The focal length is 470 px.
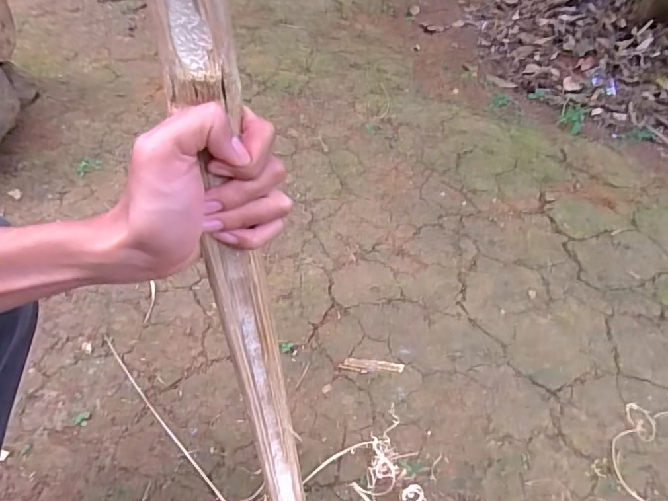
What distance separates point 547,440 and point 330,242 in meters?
0.485

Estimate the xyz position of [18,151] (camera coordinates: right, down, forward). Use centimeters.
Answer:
(-67.9, -21.3, 100.9)

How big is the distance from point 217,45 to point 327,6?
1595mm

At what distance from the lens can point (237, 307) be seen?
0.304m

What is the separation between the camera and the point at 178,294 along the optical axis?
0.776 meters

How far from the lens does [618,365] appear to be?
0.746 metres

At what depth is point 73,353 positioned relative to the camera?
69.1 centimetres

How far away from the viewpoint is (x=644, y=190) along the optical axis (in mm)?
1090

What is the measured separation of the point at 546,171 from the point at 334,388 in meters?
0.752

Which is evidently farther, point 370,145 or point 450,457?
point 370,145

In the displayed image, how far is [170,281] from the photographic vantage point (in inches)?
31.34

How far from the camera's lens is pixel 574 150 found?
1.194 metres

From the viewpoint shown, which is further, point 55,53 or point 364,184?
point 55,53

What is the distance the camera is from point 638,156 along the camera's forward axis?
122.1 cm

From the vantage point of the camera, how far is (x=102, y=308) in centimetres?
74.8

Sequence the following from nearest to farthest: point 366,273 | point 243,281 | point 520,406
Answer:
point 243,281, point 520,406, point 366,273

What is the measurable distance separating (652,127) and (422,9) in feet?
3.270

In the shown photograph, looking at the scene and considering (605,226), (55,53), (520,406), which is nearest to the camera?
(520,406)

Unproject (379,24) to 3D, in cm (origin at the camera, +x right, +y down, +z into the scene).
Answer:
(16.7, -83.3, 172.3)

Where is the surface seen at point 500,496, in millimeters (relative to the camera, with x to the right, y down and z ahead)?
(215, 317, 606)

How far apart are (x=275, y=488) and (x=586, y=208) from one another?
904mm

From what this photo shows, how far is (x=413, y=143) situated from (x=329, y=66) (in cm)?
42.2
